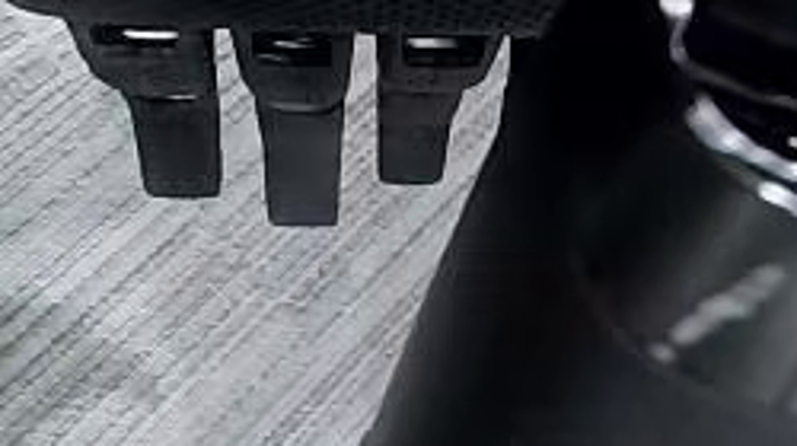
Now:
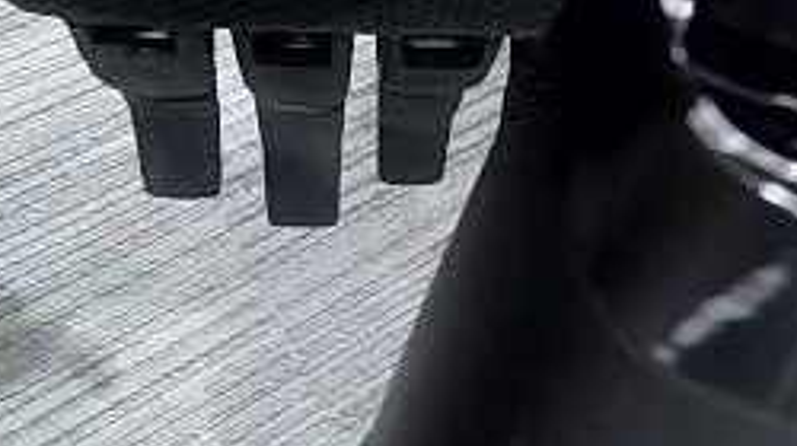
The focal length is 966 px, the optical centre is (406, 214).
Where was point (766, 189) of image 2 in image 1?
on the gripper
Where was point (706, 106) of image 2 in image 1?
on the gripper
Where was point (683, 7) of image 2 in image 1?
on the gripper
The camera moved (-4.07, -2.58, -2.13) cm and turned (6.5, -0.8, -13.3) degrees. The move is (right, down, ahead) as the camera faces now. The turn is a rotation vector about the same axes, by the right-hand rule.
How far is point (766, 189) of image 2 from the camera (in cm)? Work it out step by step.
Match in image 1: it moves with the camera, so can't triangulate
Depth by eye ≈ 5.6 cm
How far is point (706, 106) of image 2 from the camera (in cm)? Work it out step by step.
Match in image 1: it moves with the camera, so can't triangulate
Depth by eye ≈ 5.8 cm
